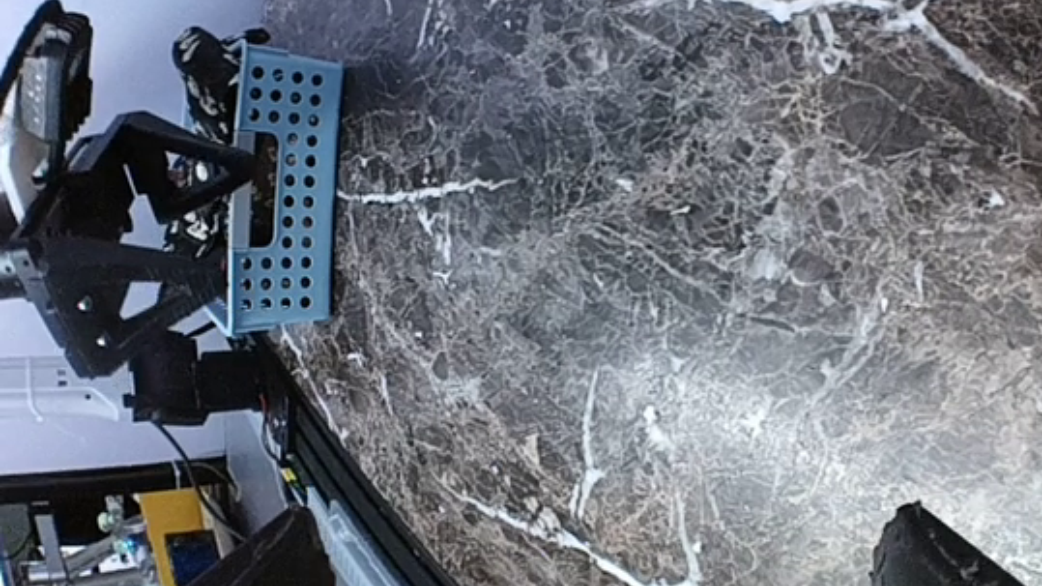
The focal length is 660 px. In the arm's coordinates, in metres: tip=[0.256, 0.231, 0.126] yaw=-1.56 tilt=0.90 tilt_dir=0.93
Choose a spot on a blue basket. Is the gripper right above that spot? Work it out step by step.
Blue basket: pixel (290, 91)
Where the gripper would land: (889, 406)
Error right in the picture ≈ -0.388 m
Error up in the picture ≈ 0.159 m
Picture right, in the arm's axes = (cos(yaw), sin(yaw)) = (cos(-1.56), sin(-1.56)) = (0.011, -1.000)
Picture up, in the arm's axes = (-sin(yaw), cos(yaw)) = (1.000, 0.011)
Move = error right × picture right + error up × picture up = -0.388 × (0.011, -1.000) + 0.159 × (1.000, 0.011) = (0.155, 0.390) m
Goal = tip + move = (0.256, 0.231) + (0.155, 0.390) = (0.411, 0.621) m
Length of the move = √(0.155² + 0.390²) = 0.420 m
Lined up (within 0.02 m)? 0.420 ≥ 0.02, so no
